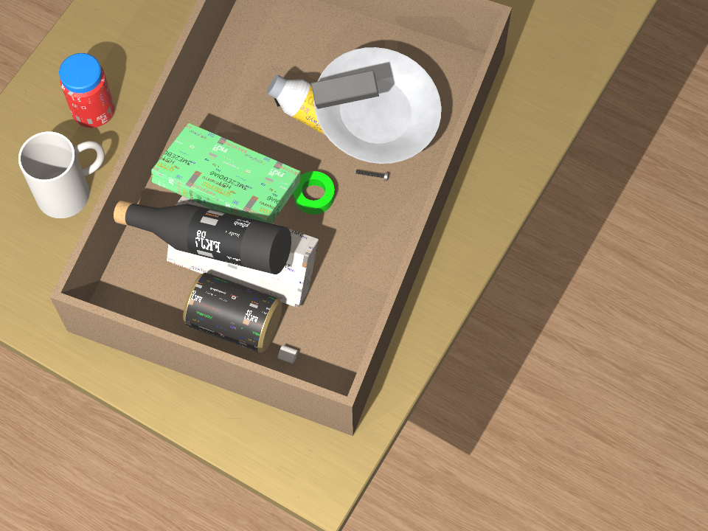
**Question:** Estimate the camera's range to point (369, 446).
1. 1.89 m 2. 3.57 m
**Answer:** 1

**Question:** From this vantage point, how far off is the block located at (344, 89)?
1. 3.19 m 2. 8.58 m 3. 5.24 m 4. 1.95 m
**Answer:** 4

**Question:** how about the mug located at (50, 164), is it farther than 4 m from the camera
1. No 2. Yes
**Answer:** 1

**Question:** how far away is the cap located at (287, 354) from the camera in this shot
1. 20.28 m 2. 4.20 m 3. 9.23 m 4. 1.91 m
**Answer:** 4

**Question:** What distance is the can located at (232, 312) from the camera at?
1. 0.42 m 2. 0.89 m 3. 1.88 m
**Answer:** 3

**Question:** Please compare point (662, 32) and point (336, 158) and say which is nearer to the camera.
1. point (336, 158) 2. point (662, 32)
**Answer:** 1

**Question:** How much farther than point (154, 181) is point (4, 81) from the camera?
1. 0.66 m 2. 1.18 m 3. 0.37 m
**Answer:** 2

